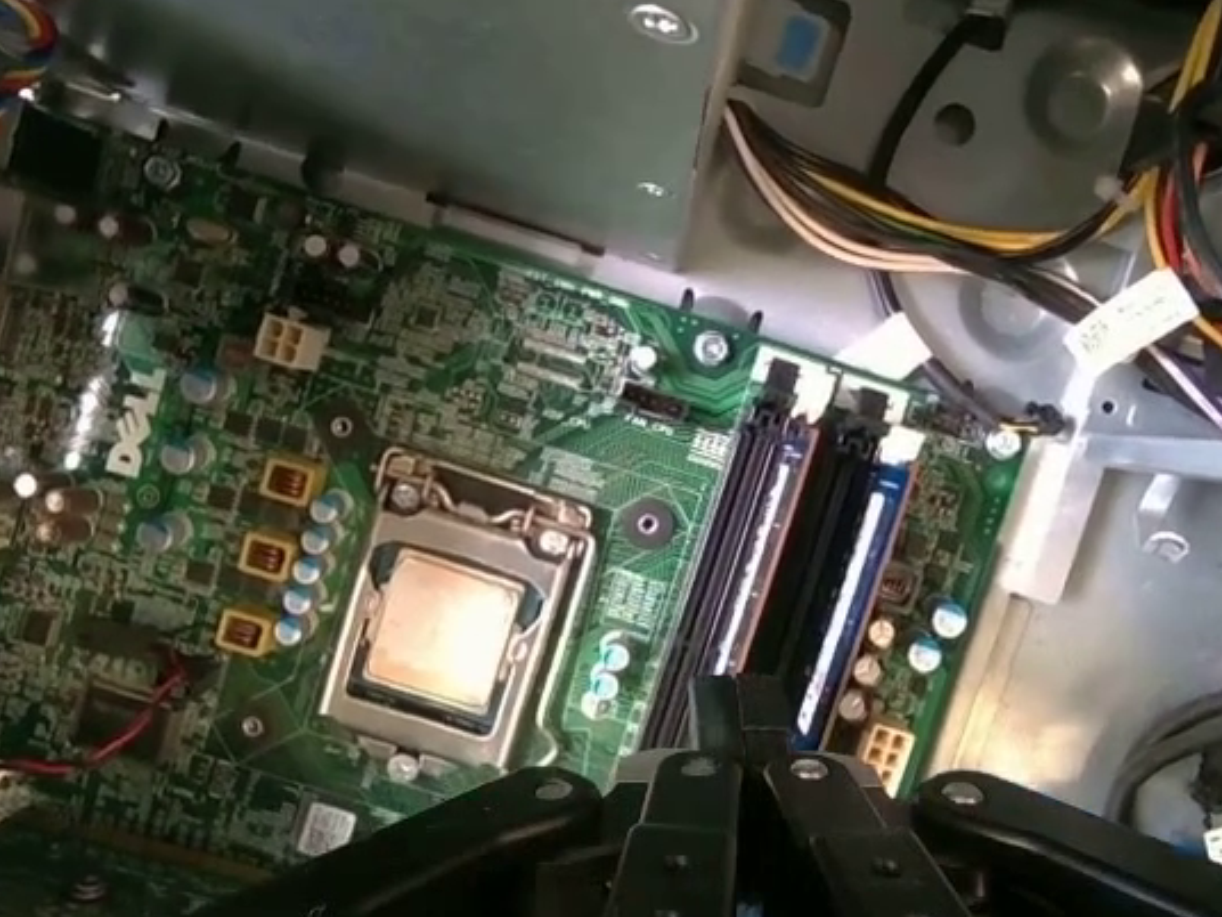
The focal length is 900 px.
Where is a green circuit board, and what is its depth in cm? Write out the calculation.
Position in the image: (473, 356)
Edge pixels: (202, 865), (412, 226)
Size in the image = sqrt((412 - 202)**2 + (865 - 226)**2) = 673 px
Physical size ~ 15.8 cm
Depth = focal length * physical size / size in the image = 900 * 15.8 / 673 = 21.1 cm
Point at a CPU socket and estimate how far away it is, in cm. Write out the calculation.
Position in the image: (477, 562)
Edge pixels: (432, 753), (499, 479)
Size in the image = sqrt((499 - 432)**2 + (753 - 479)**2) = 282 px
Physical size ~ 6.6 cm
Depth = focal length * physical size / size in the image = 900 * 6.6 / 282 = 21.1 cm
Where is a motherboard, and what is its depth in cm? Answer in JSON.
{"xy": [347, 512], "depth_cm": 20.8}
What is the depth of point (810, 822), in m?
0.11
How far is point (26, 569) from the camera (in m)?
0.21
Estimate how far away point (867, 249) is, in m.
0.21
